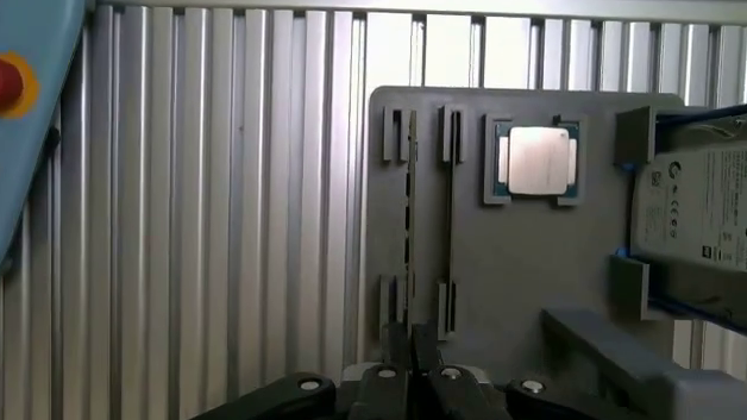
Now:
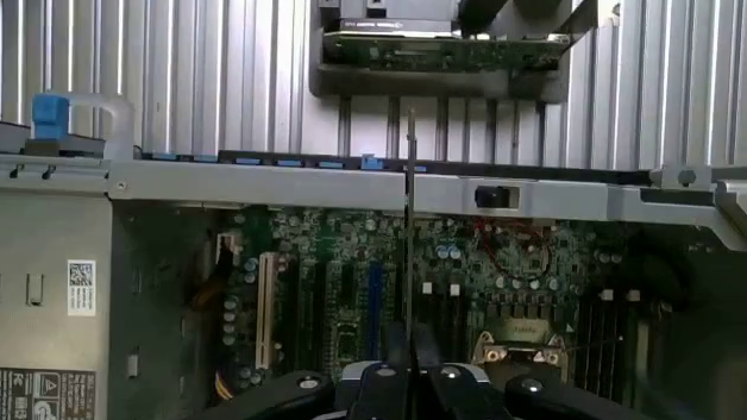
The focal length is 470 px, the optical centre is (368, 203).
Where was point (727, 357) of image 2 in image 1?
out of view
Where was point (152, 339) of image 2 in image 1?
out of view
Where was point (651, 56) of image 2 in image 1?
out of view
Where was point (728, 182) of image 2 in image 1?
out of view
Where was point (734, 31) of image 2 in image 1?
out of view
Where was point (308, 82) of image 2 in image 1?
hidden
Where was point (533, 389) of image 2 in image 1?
on the gripper
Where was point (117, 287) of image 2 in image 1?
out of view
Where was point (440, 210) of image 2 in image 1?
out of view
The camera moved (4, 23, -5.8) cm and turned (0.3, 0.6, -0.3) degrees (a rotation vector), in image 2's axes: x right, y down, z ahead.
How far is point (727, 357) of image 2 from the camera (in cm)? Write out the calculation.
Same point in image 1: out of view, so can't triangulate
Estimated depth ≈ 28.3 cm
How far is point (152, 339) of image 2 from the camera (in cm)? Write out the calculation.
Same point in image 1: out of view, so can't triangulate
Estimated depth ≈ 26.3 cm
